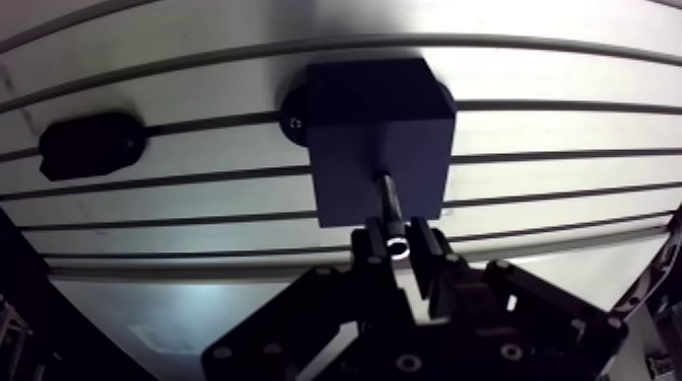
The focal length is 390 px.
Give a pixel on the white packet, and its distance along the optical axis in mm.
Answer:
I can't tell, because I don't see any white packet.
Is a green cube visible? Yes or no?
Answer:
No.
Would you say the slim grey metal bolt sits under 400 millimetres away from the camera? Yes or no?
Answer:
Yes.
